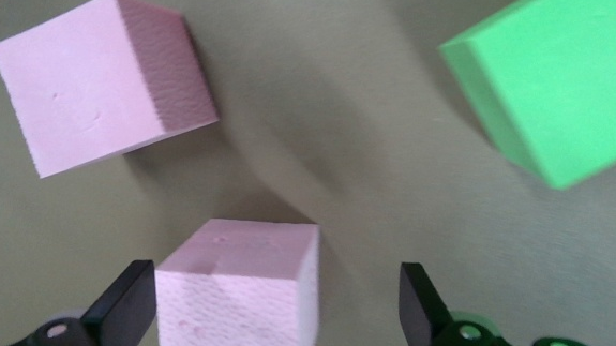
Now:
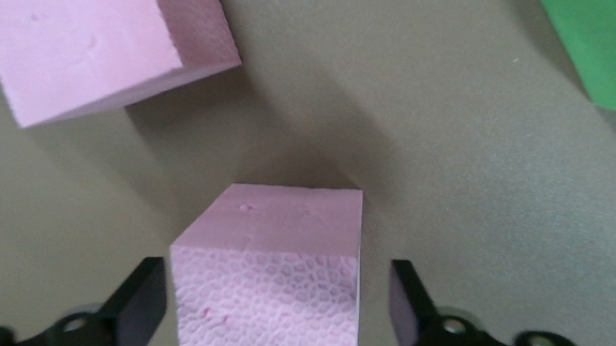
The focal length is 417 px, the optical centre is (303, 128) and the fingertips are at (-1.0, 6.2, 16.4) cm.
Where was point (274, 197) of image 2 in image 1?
[243, 231]
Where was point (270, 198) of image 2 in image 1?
[239, 231]
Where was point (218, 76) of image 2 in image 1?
[199, 130]
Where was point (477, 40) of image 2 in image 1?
[406, 103]
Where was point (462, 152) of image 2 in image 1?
[399, 193]
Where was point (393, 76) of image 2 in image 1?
[340, 132]
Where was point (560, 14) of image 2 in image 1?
[466, 86]
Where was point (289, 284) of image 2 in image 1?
[246, 301]
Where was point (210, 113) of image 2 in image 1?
[193, 159]
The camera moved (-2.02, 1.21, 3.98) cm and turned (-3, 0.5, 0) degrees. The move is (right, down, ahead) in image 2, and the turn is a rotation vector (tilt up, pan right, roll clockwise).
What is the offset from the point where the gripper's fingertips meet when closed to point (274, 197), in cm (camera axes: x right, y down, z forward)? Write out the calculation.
Same point in image 1: (243, 231)
Lens distortion: small
With the camera's turn undone = (243, 231) rotated by (3, -0.5, 0) degrees = (240, 208)
Shift in x = 240 - 274 = -34 px
Pixels from centre = 240 - 303 = -63 px
Depth = (focal length * move right - pixels from centre * move ahead) / shift = (417 * (-2.02) - (-63) * 3.98) / (-34) = (-842.34 - (-250.74)) / (-34) = -591.6 / (-34) = 17.4 cm
Right of the camera = (x - centre x) * depth / focal length = (274 - 303) * 17.4 / 417 = -1.2 cm
Down from the camera = (y - centre y) * depth / focal length = (197 - 128) * 17.4 / 417 = 2.9 cm
From the fingertips = (right, down, depth) - fingertips = (-1.2, 2.9, 17.4) - (-1.0, 6.2, 16.4) = (-0.2, -3.3, 1.0) cm
Between the fingers? no
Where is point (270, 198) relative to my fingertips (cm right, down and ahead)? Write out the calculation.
Same point in image 1: (239, 231)
Lens distortion: small
With the camera's turn undone = (239, 231) rotated by (3, -0.5, 0) degrees = (236, 208)
Shift in x = 236 - 270 = -34 px
Pixels from centre = 236 - 303 = -67 px
Depth = (focal length * move right - pixels from centre * move ahead) / shift = (417 * (-2.02) - (-67) * 3.98) / (-34) = (-842.34 - (-266.66)) / (-34) = -575.68 / (-34) = 16.9 cm
Right of the camera = (x - centre x) * depth / focal length = (270 - 303) * 16.9 / 417 = -1.3 cm
Down from the camera = (y - centre y) * depth / focal length = (198 - 128) * 16.9 / 417 = 2.8 cm
From the fingertips = (right, down, depth) - fingertips = (-1.3, 2.8, 16.9) - (-1.0, 6.2, 16.4) = (-0.3, -3.4, 0.5) cm
Between the fingers? no
